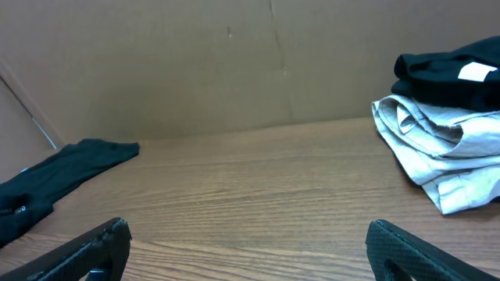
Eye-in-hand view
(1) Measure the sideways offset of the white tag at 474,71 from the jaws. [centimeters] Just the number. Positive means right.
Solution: 26.7
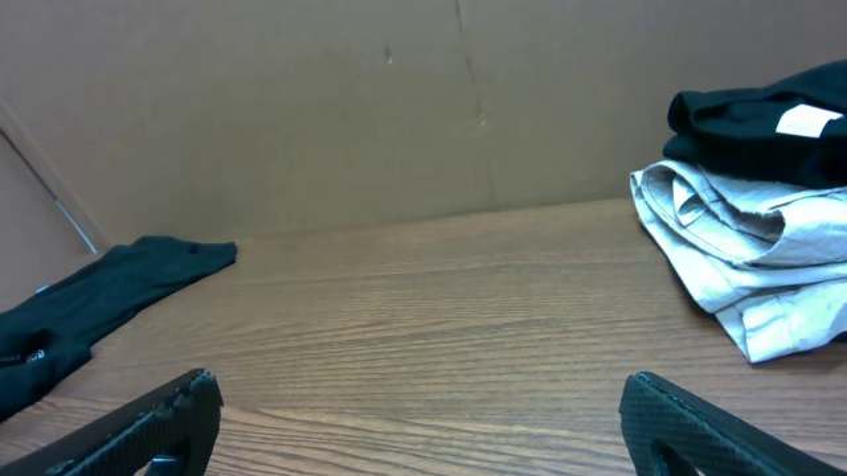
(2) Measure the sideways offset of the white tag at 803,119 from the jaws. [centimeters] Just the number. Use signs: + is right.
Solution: 26.7
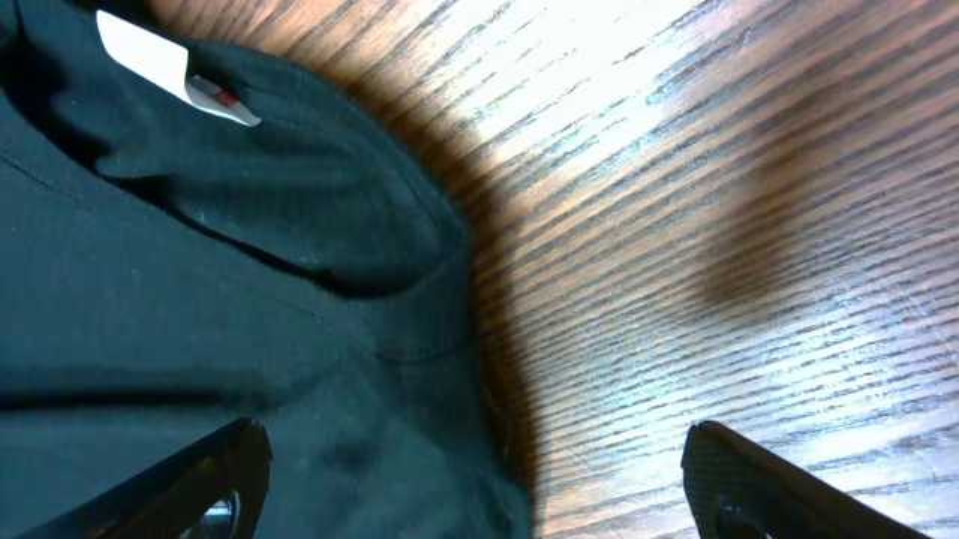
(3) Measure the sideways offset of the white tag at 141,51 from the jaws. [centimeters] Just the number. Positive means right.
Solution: -8.8
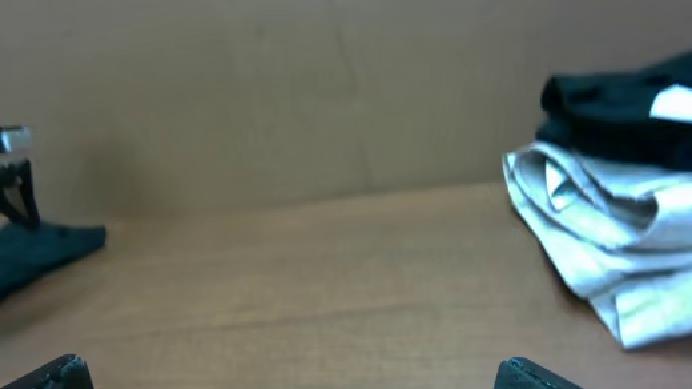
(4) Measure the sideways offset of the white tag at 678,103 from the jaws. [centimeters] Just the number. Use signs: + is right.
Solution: 26.6
